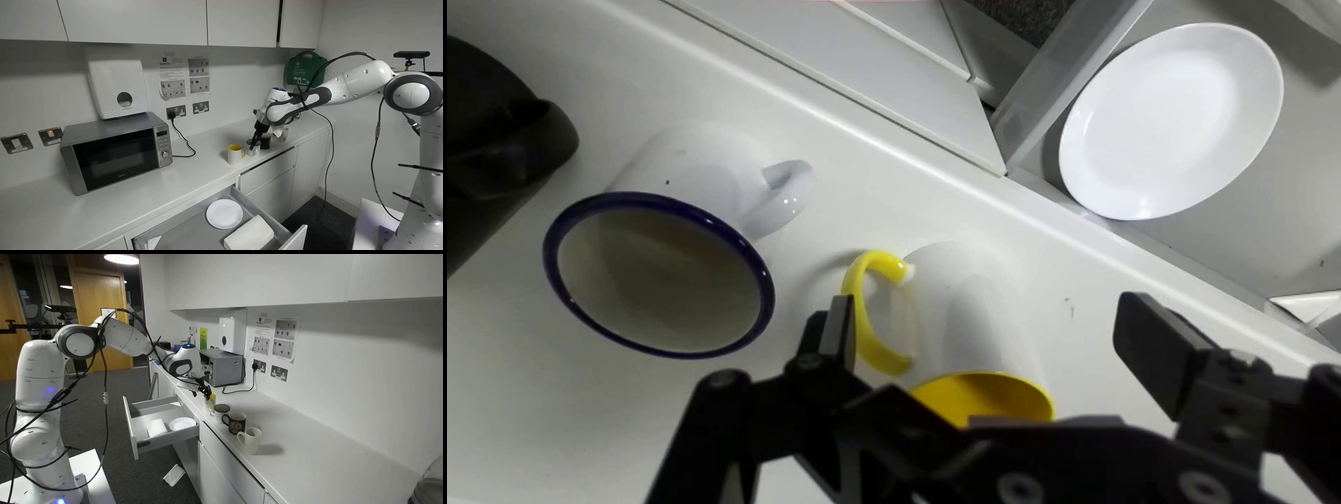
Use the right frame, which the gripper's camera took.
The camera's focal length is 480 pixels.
What depth would a depth sensor at the camera report for the cup at (963, 316) (cm)? -> I'd say 24.3 centimeters.
Report the depth value at the blue-rimmed white mug at (655, 281). (in cm) -> About 25.2 centimeters from the camera.
Out of point (924, 189) and point (966, 56), which one is the farther away? -> Point (966, 56), by depth.
How far away does point (1284, 340) sit from the point where this was shot (cm)? -> Around 36.6 centimeters.
What's the camera depth reading for point (924, 337) (cm)? -> Estimated at 24.0 centimeters.
is point (940, 212) nearer to camera compared to point (952, 122)
Reply YES or NO. -> YES
What distance is there between the blue-rimmed white mug at (655, 281) and point (1284, 340) (cm)? -> The distance is about 44.5 centimeters.
